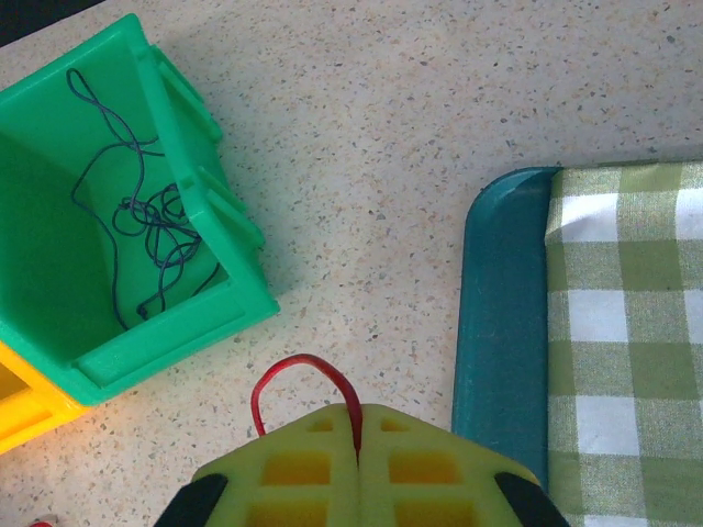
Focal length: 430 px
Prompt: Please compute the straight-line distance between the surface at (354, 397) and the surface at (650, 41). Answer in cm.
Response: 27.1 cm

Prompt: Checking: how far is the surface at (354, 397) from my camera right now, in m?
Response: 0.091 m

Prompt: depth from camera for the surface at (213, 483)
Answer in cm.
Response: 6.1 cm

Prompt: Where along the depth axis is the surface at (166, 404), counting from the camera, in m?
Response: 0.253 m

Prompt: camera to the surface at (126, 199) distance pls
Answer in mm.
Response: 276 mm

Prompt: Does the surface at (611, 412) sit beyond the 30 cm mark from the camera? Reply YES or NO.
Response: NO

